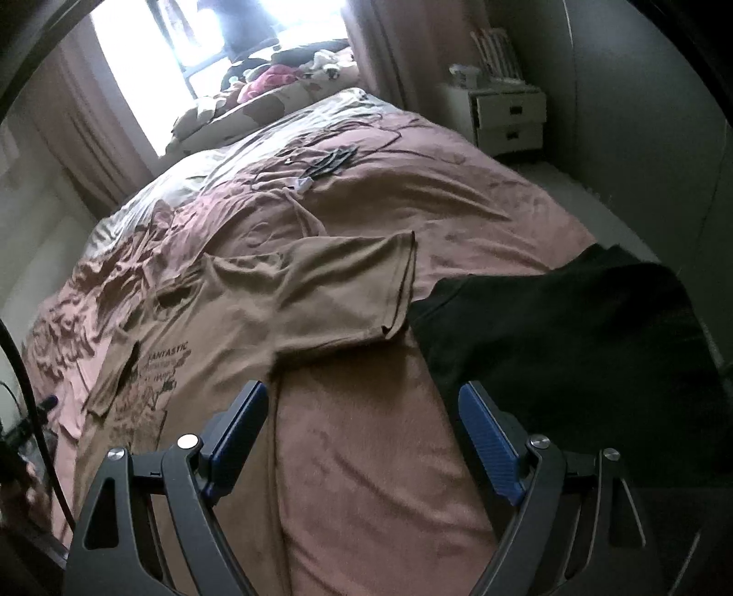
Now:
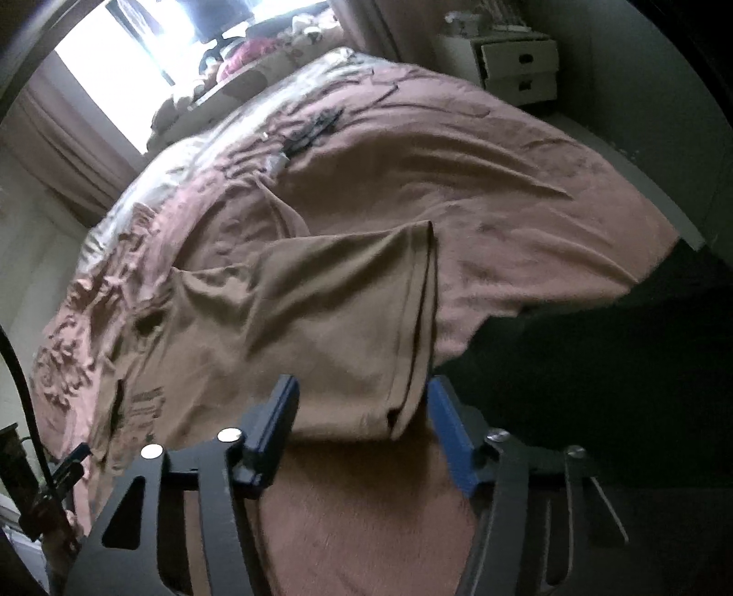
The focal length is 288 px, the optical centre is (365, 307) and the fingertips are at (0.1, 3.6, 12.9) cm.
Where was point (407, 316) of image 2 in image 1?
[394, 284]
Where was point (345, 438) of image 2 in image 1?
[352, 343]
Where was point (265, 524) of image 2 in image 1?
[279, 428]
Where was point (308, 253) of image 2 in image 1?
[329, 246]
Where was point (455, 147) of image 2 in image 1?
[436, 185]
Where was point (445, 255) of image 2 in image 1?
[421, 251]
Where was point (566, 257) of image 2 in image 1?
[501, 255]
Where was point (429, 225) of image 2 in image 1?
[412, 233]
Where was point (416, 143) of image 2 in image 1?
[409, 181]
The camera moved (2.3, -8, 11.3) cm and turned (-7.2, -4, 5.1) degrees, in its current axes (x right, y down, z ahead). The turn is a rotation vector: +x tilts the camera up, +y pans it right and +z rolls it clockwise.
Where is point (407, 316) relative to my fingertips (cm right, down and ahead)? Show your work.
Same point in image 1: (394, 284)
Lens distortion: small
Without the rotation = (394, 284) rotated by (7.2, 4, -5.1) degrees = (411, 243)
Shift in y = 243 - 316 = -73 px
Pixels from centre = 243 - 307 = -64 px
Depth = (focal length × move down - pixels from centre × move ahead) / shift = (288 × (-8) - (-64) × 11.3) / (-73) = (-2304 - (-723.2)) / (-73) = -1580.8 / (-73) = 21.7 cm
Right of the camera = (x - centre x) × depth / focal length = (407 - 365) × 21.7 / 288 = 3.2 cm
Down from the camera = (y - centre y) × depth / focal length = (316 - 307) × 21.7 / 288 = 0.7 cm
Offset = (right, down, depth) - fingertips = (3.2, 0.7, 21.7) - (0.1, 3.6, 12.9) = (3.1, -2.9, 8.8) cm
If I closed now, would that point be between the fingertips? no
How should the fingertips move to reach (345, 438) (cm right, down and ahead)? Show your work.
Same point in image 1: (352, 343)
Lens distortion: small
Without the rotation = (352, 343) rotated by (7.2, 4, -5.1) degrees = (374, 307)
Shift in y = 307 - 438 = -131 px
Pixels from centre = 307 - 307 = 0 px
Depth = (focal length × move down - pixels from centre × move ahead) / shift = (288 × (-8) - 0 × 11.3) / (-131) = (-2304 - 0) / (-131) = -2304 / (-131) = 17.6 cm
Right of the camera ≈ -1.3 cm
Down from the camera ≈ 8.6 cm
Offset = (right, down, depth) - fingertips = (-1.3, 8.6, 17.6) - (0.1, 3.6, 12.9) = (-1.4, 5.0, 4.7) cm
If I closed now, would that point be between the fingertips? no
